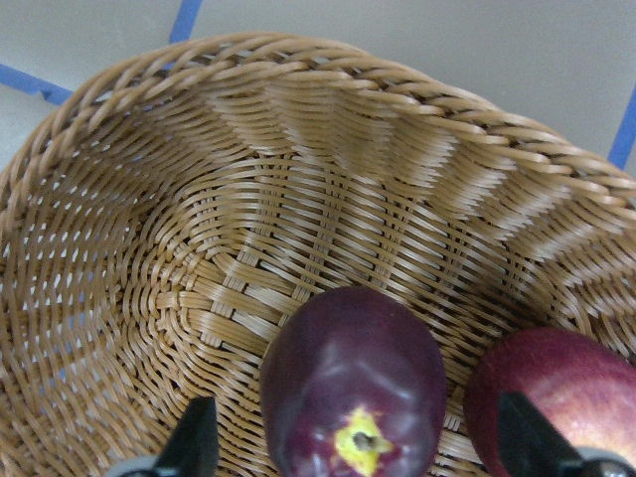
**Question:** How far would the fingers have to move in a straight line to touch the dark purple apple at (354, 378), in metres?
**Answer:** about 0.009 metres

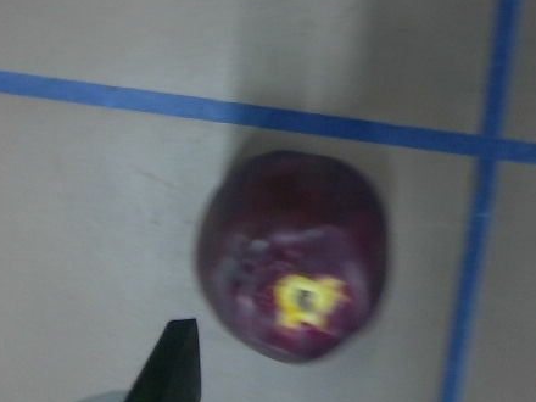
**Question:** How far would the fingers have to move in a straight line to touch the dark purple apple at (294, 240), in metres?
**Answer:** about 0.042 metres

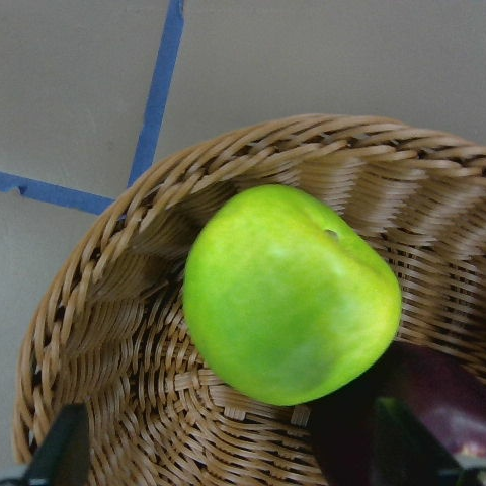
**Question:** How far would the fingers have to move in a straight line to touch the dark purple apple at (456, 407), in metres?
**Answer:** about 0.087 metres

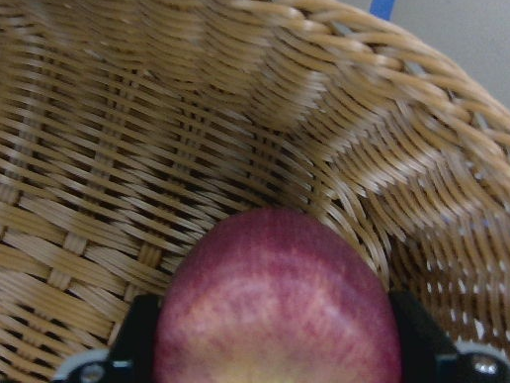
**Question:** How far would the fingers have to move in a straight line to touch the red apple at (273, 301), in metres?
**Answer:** about 0.038 metres

